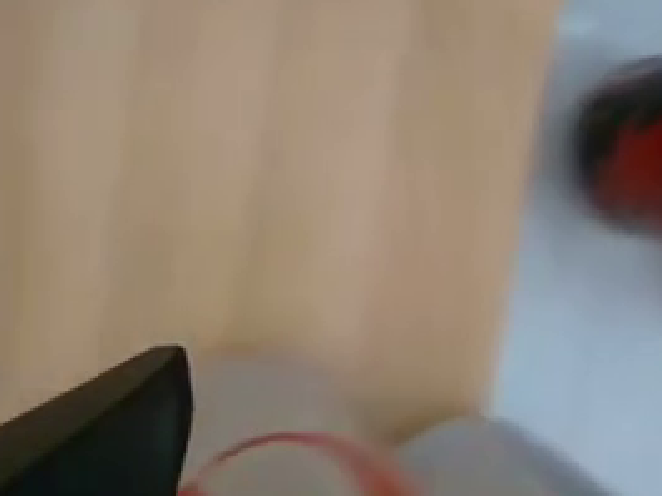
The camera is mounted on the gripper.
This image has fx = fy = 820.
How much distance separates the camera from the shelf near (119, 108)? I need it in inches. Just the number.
7.9

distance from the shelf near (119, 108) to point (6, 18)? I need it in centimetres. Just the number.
3.1

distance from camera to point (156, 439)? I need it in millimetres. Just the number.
95

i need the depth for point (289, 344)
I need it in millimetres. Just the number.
217

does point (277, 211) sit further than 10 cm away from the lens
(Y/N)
Y

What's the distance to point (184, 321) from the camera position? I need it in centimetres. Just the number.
21.0

